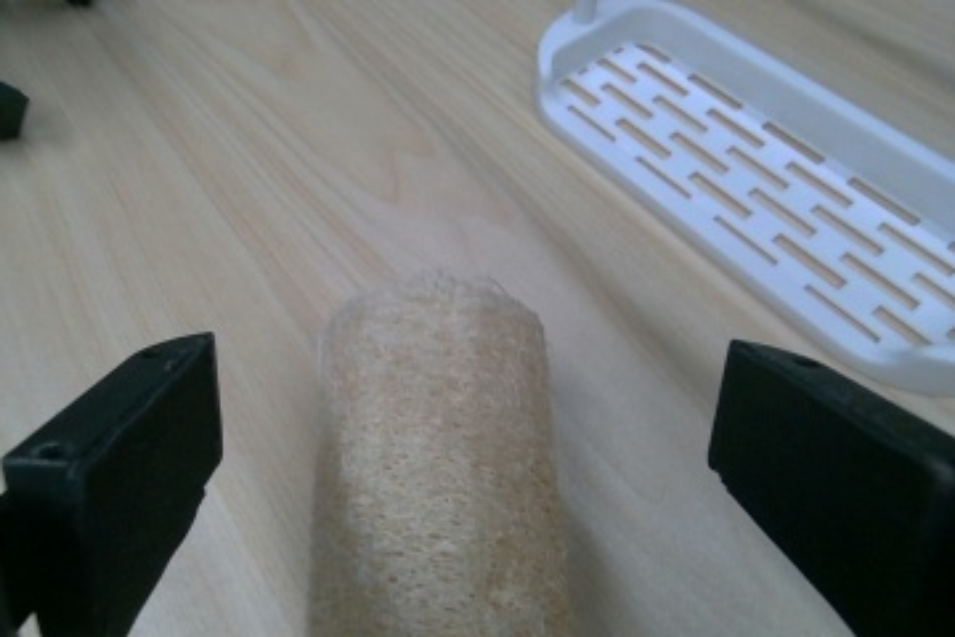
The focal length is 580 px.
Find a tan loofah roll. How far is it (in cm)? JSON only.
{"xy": [439, 550], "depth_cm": 9.0}
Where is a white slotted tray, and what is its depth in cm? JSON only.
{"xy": [821, 205], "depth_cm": 17.6}
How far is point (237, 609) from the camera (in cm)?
13.1
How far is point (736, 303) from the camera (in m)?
0.16
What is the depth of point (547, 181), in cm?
18.8
